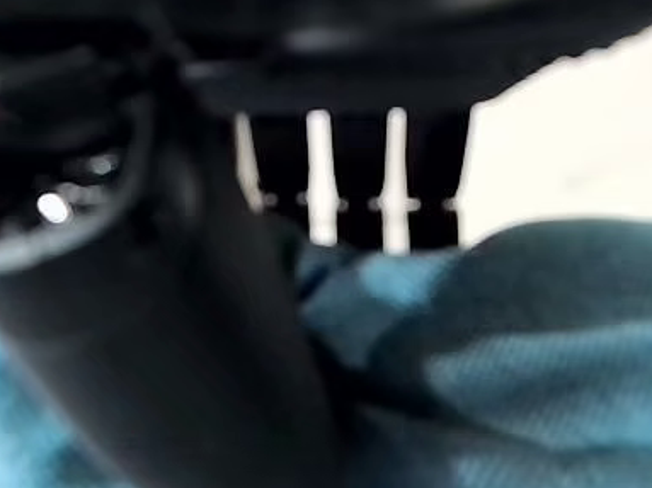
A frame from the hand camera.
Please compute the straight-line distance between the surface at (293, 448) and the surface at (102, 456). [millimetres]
About 26 mm, straight-line.
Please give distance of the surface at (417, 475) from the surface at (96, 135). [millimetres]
They're about 72 mm apart.
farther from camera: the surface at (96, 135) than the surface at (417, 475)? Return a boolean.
false
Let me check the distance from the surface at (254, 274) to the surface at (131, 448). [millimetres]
About 27 mm apart.
